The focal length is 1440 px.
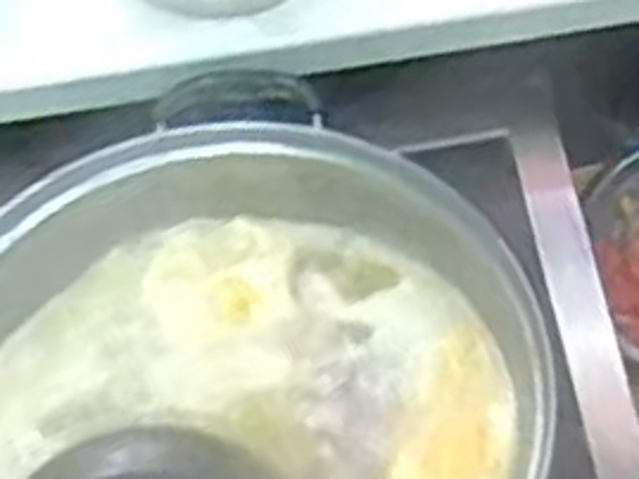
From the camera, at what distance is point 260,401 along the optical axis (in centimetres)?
64.2

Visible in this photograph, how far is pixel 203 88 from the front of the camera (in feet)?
2.29

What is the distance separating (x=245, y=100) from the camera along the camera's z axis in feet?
2.24

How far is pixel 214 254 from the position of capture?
68.6 cm

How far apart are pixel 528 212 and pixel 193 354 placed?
184 millimetres

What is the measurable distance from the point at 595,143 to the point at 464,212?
0.37 meters

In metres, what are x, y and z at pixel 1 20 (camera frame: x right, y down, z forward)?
(-0.150, -0.104, 0.734)

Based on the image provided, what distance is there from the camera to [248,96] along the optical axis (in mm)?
684

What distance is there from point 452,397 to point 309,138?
131 mm

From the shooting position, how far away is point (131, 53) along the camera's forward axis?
28.42 inches

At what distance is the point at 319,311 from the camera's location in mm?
665

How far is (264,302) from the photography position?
26.39 inches

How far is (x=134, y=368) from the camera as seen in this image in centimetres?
65.3

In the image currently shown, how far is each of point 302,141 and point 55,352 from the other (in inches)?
5.70

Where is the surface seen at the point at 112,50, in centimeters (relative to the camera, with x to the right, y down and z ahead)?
(-9.7, -9.0, 72.4)

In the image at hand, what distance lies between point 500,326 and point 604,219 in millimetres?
250

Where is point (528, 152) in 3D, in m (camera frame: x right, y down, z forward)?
(0.107, -0.045, 0.736)

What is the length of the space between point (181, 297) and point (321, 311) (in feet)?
0.21
